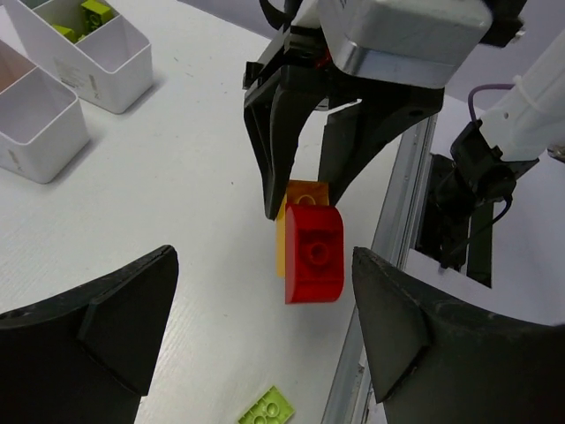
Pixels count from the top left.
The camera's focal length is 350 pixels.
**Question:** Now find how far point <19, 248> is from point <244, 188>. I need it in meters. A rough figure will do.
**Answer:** 0.27m

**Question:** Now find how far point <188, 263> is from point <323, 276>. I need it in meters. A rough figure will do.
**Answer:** 0.23m

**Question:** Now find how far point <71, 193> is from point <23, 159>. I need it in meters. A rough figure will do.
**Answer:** 0.06m

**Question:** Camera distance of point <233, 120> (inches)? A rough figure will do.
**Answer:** 21in

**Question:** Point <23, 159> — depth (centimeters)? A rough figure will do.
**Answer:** 38cm

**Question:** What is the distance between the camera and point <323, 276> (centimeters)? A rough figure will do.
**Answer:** 21cm

